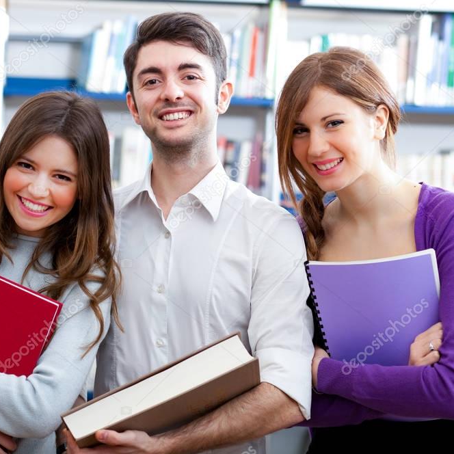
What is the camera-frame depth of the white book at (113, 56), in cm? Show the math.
Edge pixels: (120, 20), (108, 92)
Physical span parallel to the image plane ≈ 36.8 cm
Apparent span = sqrt((120 - 108)^2 + (92 - 20)^2) = 73 px
Focal length ≈ 660 px
Distance from the camera = focal length * physical span / apparent span = 660 * 36.8 / 73 = 332.7 cm
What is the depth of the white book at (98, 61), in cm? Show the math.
Edge pixels: (106, 21), (95, 92)
Physical span parallel to the image plane ≈ 36.1 cm
Apparent span = sqrt((106 - 95)^2 + (92 - 21)^2) = 72 px
Distance from the camera = focal length * physical span / apparent span = 660 * 36.1 / 72 = 330.9 cm
